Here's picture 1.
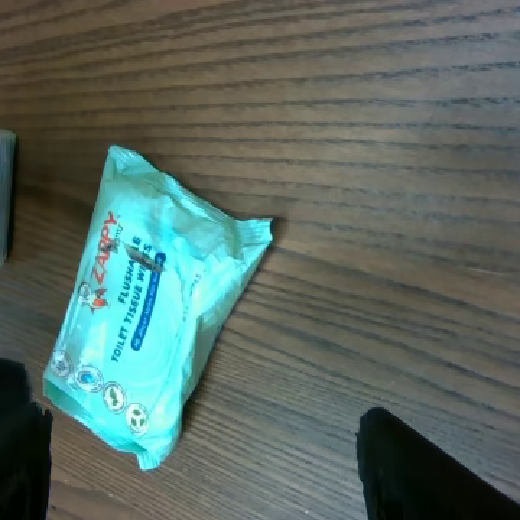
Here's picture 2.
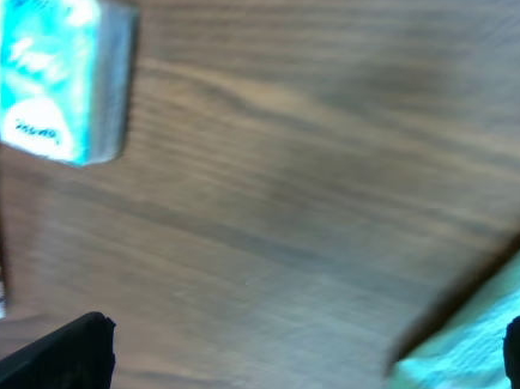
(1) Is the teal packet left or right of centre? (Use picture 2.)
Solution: Left
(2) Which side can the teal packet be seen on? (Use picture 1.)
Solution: Left
